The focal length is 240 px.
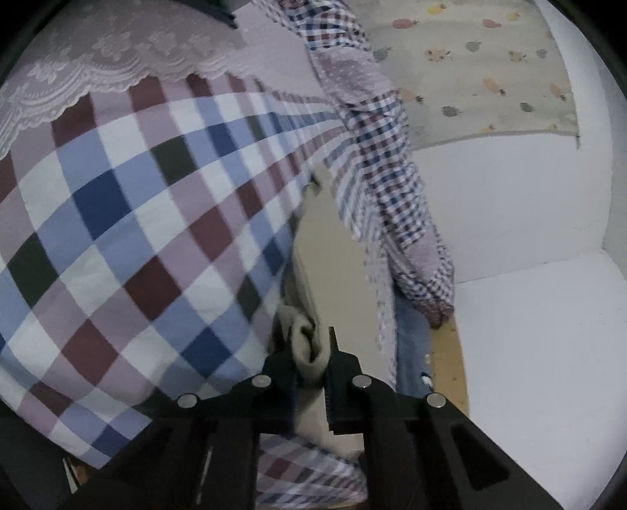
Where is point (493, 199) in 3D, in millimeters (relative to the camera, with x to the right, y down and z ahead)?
(1205, -473, 1186)

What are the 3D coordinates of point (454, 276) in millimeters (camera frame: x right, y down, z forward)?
(1122, 37, 1618)

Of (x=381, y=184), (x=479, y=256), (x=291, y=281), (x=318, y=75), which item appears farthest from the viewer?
(x=479, y=256)

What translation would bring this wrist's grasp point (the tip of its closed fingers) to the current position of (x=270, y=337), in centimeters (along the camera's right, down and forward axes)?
(-2.8, 1.5, 4.7)

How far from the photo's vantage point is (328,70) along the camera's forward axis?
1.924ft

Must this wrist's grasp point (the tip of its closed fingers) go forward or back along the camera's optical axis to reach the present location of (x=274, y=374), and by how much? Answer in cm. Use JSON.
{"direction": "back", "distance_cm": 4.2}

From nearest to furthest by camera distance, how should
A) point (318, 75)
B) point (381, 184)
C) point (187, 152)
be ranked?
point (187, 152)
point (318, 75)
point (381, 184)

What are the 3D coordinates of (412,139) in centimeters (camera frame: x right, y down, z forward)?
(58.2, -74.2, 111.9)

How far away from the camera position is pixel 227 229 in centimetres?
14.9

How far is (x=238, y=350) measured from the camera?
0.146 meters

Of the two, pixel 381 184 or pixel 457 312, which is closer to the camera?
pixel 381 184

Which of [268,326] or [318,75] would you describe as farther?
[318,75]

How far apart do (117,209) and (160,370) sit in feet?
0.266

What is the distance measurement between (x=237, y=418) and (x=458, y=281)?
6.465 ft

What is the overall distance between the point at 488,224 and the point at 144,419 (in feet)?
6.029

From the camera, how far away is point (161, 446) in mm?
49

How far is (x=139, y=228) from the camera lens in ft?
0.310

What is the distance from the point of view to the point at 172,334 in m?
0.107

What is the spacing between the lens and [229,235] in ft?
0.491

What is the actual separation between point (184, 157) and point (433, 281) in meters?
1.241

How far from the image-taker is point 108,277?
8.0cm

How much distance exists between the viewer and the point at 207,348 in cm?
12.6

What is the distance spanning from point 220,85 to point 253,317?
0.184 meters

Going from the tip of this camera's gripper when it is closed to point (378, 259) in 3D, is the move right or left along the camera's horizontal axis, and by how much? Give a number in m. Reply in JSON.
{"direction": "right", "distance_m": 0.251}

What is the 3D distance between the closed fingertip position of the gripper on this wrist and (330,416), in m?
0.062

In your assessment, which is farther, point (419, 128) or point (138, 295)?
point (419, 128)

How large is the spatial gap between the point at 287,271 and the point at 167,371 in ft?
0.437
